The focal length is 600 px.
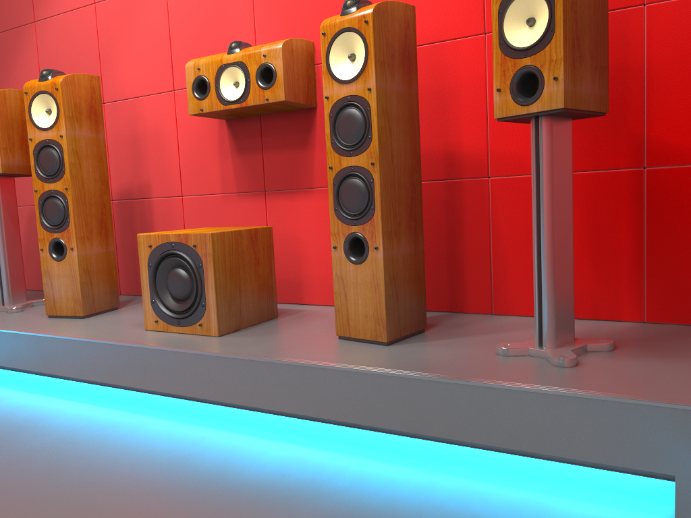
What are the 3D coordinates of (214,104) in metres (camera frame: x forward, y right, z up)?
(2.43, -0.53, 0.63)

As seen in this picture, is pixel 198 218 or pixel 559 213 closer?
pixel 559 213

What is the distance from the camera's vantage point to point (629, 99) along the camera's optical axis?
1.90 metres

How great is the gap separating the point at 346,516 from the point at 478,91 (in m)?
1.50

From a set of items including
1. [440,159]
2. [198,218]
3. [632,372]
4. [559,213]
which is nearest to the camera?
[632,372]

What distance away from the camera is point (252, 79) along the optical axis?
7.64ft

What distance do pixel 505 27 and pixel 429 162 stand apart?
0.74 meters

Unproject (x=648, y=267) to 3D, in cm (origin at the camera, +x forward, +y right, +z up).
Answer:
(192, 97, -3)

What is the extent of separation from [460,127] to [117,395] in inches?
64.2

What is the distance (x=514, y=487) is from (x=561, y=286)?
0.54 m

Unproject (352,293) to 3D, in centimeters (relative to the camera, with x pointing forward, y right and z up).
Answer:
(187, 2, -11)

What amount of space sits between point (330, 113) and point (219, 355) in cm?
81

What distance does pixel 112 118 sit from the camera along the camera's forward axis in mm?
3068

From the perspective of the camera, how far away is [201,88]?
250 cm

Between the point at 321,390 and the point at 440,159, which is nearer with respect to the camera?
the point at 321,390

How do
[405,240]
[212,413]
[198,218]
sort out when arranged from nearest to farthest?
[405,240] < [212,413] < [198,218]

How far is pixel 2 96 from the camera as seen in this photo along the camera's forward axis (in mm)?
2744

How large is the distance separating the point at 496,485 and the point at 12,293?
245cm

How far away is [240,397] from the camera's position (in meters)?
1.79

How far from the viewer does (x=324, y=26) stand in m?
1.83

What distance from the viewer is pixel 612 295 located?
6.52 feet

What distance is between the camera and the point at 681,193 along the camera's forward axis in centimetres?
186
